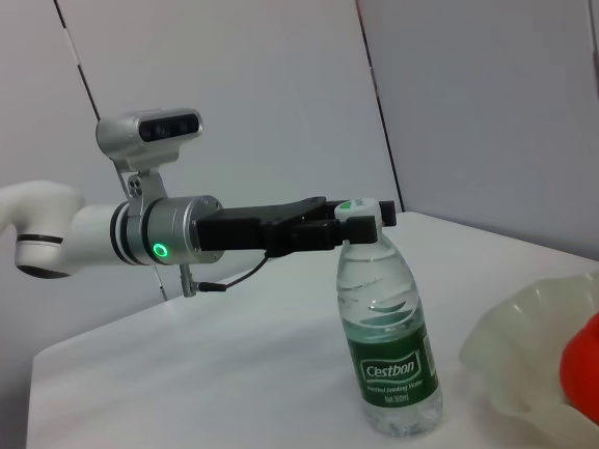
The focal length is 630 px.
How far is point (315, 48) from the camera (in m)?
0.905
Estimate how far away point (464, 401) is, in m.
0.495
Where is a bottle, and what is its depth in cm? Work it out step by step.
Position in the image: (381, 310)
Endpoints: (353, 200), (412, 435)
Span in pixels = √((412 - 353)² + (435 - 200)²) = 242 px
Real span ≈ 17.9 cm
Distance from the camera = focal length × real span / span in pixels = 630 × 17.9 / 242 = 46.6 cm
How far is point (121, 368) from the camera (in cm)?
73.2
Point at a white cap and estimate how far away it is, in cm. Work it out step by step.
Position in the image: (364, 206)
Endpoints: (334, 211), (380, 211)
Span in pixels = 380 - 334 = 46 px
Real span ≈ 3.1 cm
Distance from the camera = focal length × real span / span in pixels = 630 × 3.1 / 46 = 42.5 cm
